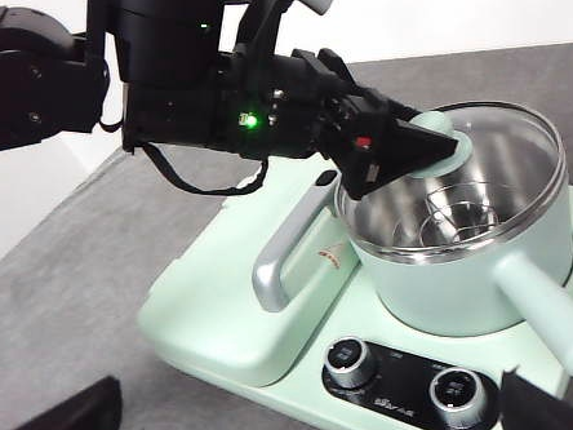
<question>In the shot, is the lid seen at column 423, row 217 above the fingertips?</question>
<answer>yes</answer>
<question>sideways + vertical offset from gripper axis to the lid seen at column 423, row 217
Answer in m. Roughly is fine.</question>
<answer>right by 0.08 m, down by 0.06 m</answer>
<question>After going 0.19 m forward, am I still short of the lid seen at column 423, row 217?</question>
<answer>yes</answer>
